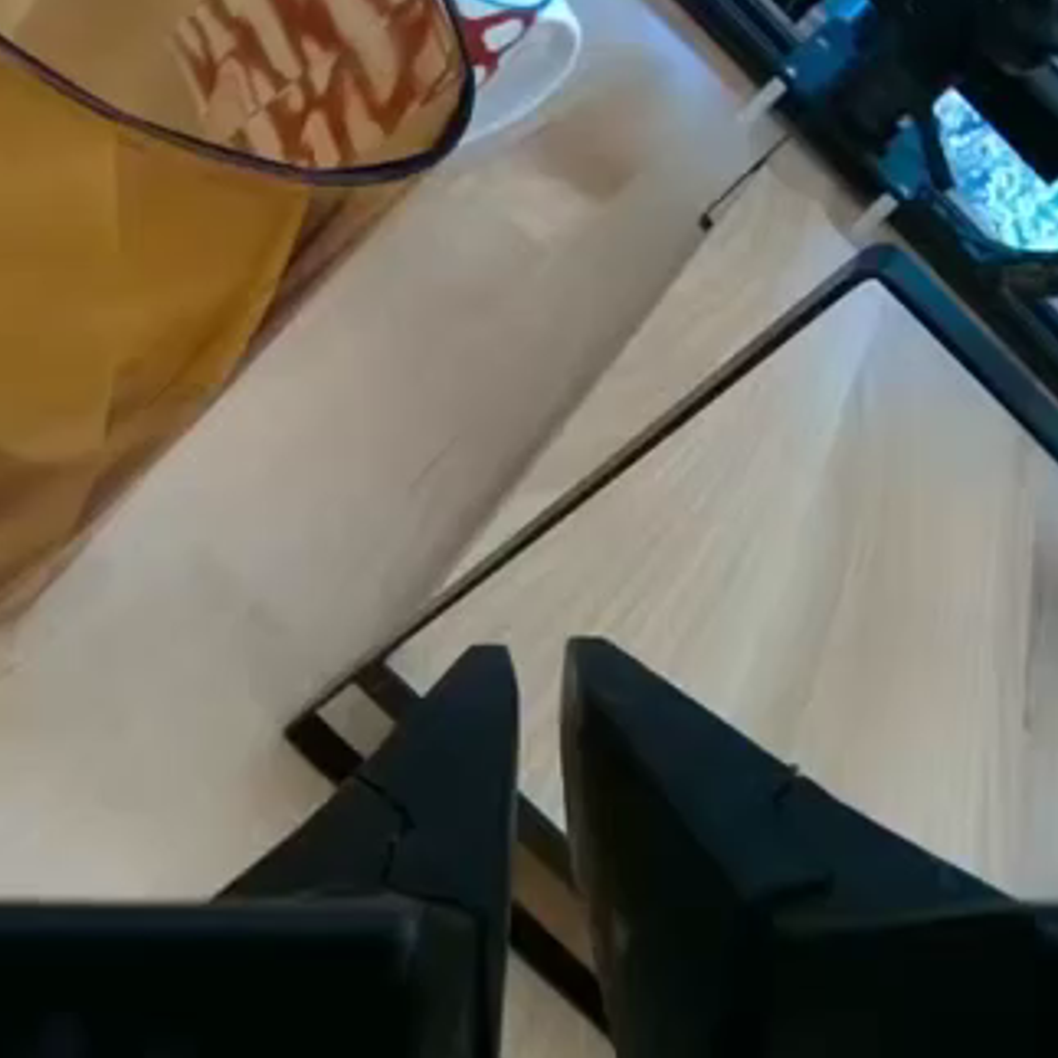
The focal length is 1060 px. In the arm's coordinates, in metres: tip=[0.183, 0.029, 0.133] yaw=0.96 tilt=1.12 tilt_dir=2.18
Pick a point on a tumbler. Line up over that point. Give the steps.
Tumbler: pixel (14, 276)
Spot straight below the gripper: (36, 990)
Error right in the image ≈ -0.056 m
Error up in the image ≈ 0.052 m
Image right, in the arm's axes = (cos(yaw), sin(yaw)) = (cos(0.96), sin(0.96)) = (0.574, 0.819)
Image up, in the arm's axes = (-sin(yaw), cos(yaw)) = (-0.819, 0.574)
Move = error right × image right + error up × image up = -0.056 × (0.574, 0.819) + 0.052 × (-0.819, 0.574) = (-0.075, -0.016) m
New position = tip + move = (0.183, 0.029) + (-0.075, -0.016) = (0.108, 0.013) m
Distance to move = √((-0.075)² + (-0.016)²) = 0.077 m
Lined up before the move (within 0.02 m)? 0.077 ≥ 0.02, so no
